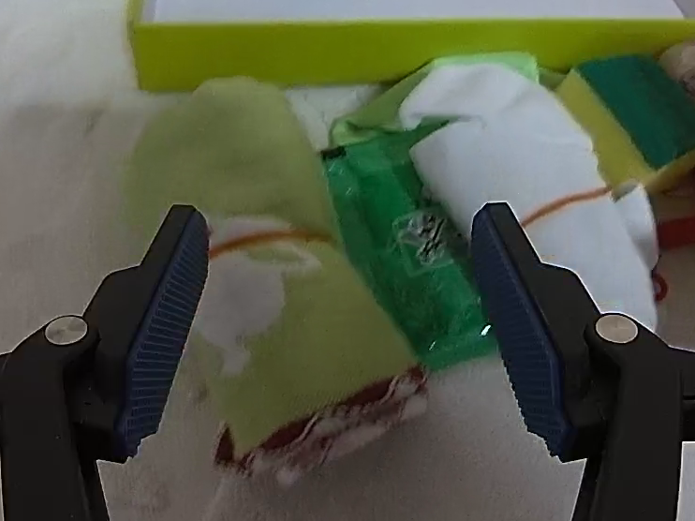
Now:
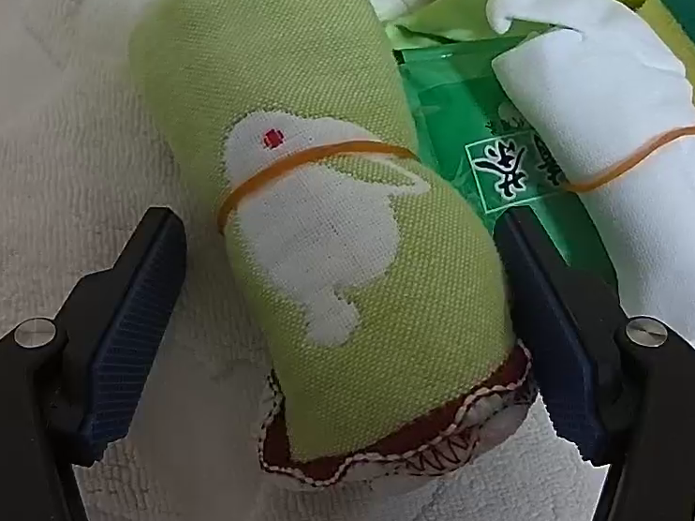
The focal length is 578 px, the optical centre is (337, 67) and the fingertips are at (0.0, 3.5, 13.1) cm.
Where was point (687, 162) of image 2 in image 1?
[574, 226]
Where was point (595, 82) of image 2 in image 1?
[490, 164]
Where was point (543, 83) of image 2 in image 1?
[444, 169]
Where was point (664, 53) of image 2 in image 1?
[569, 129]
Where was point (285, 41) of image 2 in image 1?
[220, 160]
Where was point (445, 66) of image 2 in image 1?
[379, 155]
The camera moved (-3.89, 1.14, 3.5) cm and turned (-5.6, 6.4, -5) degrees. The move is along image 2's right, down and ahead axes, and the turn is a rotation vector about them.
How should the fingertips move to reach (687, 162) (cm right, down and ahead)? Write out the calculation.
Same point in image 1: (574, 226)
Lens distortion: too large to triangulate
Depth ≈ 11.5 cm
Right of the camera ≈ 8.1 cm
Down from the camera ≈ 2.2 cm
Offset = (right, down, depth) - fingertips = (8.1, 2.2, 11.5) - (0.0, 3.5, 13.1) = (8.1, -1.3, -1.6) cm
Is that point where the fingertips would close? no
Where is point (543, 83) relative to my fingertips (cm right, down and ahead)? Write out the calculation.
Same point in image 1: (444, 169)
Lens distortion: small
Without the rotation = (444, 169) rotated by (5.6, -6.4, 5) degrees = (371, 116)
Shift in x = 371 - 543 = -172 px
Pixels from centre = 371 - 337 = 34 px
Depth = (focal length * move right - pixels from centre * move ahead) / shift = (578 * (-3.89) - 34 * 3.5) / (-172) = (-2248.42 - 119) / (-172) = -2367.42 / (-172) = 13.8 cm
Right of the camera ≈ 5.2 cm
Down from the camera ≈ 0.4 cm
Offset = (right, down, depth) - fingertips = (5.2, 0.4, 13.8) - (0.0, 3.5, 13.1) = (5.2, -3.1, 0.7) cm
Is that point where the fingertips would close? no
